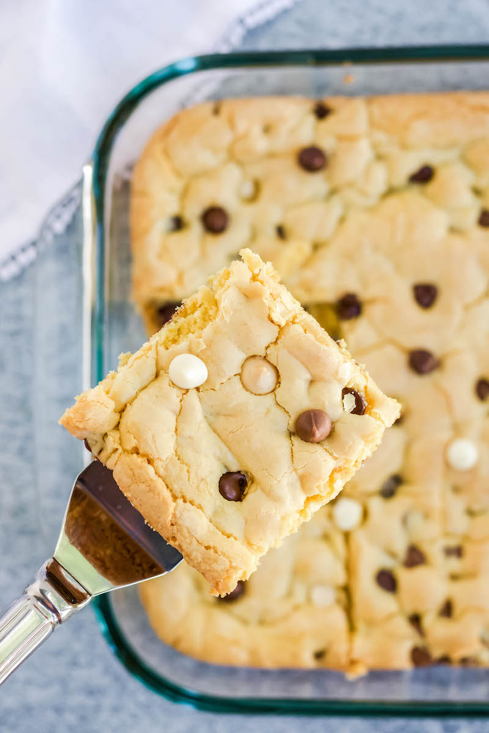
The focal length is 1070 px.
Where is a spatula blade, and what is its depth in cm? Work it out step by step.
Location: (109, 536)
Opposite edges: (74, 482), (139, 580)
Apparent span = √((139 − 74)² + (580 − 482)²) = 118 px
True span ≈ 3.5 cm
Distance = focal length × true span ÷ apparent span = 1070 × 3.5 ÷ 118 = 31.7 cm
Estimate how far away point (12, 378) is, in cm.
41.3
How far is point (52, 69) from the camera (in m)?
0.40
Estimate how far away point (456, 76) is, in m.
0.39
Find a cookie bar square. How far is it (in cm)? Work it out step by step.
Location: (233, 423)
Opposite edges: (151, 525), (312, 320)
Apparent span = √((312 − 151)² + (525 − 320)²) = 261 px
True span ≈ 7.3 cm
Distance = focal length × true span ÷ apparent span = 1070 × 7.3 ÷ 261 = 29.9 cm
